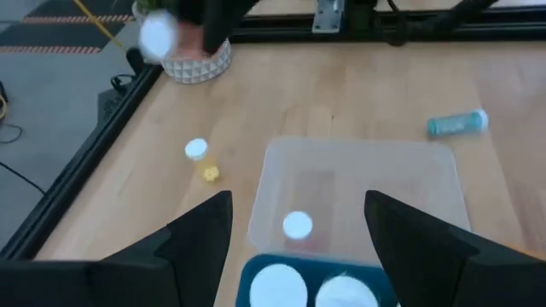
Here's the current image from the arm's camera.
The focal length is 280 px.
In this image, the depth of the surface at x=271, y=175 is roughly 32.1 cm.
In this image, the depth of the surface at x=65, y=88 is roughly 211.6 cm.
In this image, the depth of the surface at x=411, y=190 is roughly 31.6 cm.
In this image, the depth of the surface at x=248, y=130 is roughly 41.0 cm.
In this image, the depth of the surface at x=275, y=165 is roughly 31.7 cm.
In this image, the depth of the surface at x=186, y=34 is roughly 20.0 cm.
